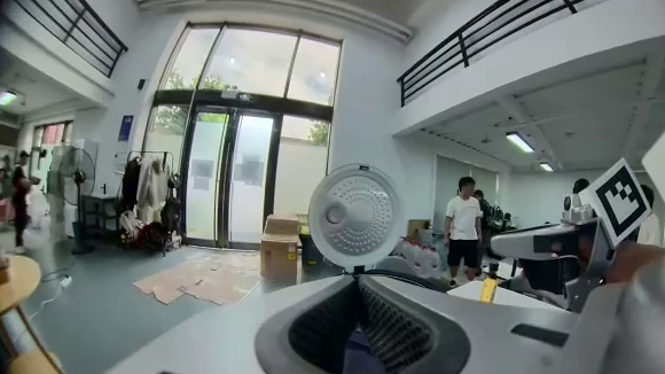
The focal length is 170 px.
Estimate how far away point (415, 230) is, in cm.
419.7
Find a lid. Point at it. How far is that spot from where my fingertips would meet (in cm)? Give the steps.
Where the fingertips would meet: at (368, 270), depth ≈ 11.0 cm
Lid: at (354, 216), depth ≈ 47.0 cm
Forward = object depth − fingertip depth = 47.0 − 11.0 = 36.0 cm
Right of the fingertips ≈ -1.3 cm
Down from the fingertips ≈ 1.6 cm
Straight-line distance = √(forward² + right² + down²) = √(36.0² + (-1.3)² + 1.6²) = 36.1 cm
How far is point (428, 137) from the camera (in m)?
4.42
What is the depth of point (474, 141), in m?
4.44
